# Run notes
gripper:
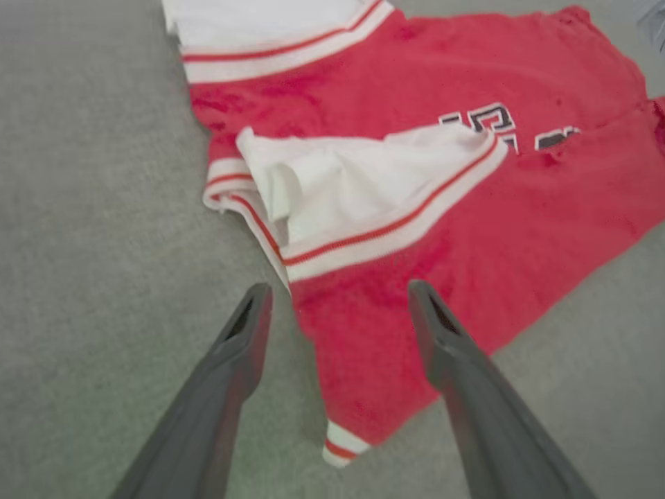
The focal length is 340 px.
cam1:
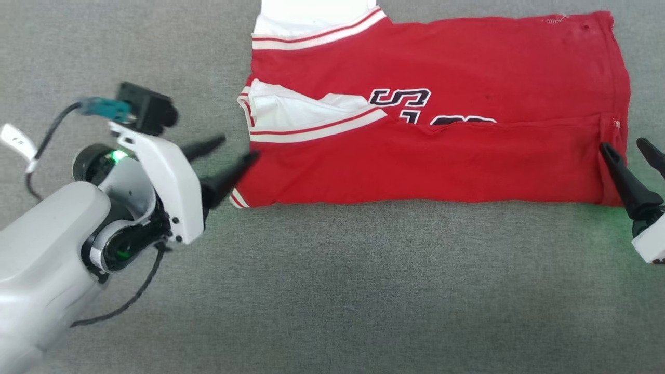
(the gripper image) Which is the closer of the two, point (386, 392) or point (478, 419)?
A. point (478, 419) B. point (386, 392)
A. point (478, 419)
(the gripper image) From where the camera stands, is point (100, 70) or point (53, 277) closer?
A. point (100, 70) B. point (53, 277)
B. point (53, 277)
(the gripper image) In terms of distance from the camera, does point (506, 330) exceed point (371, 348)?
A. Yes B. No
A. Yes
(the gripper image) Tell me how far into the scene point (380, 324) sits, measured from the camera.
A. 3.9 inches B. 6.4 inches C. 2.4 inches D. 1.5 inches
B. 6.4 inches
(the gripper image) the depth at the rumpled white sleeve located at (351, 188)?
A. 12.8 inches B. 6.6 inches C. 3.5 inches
B. 6.6 inches
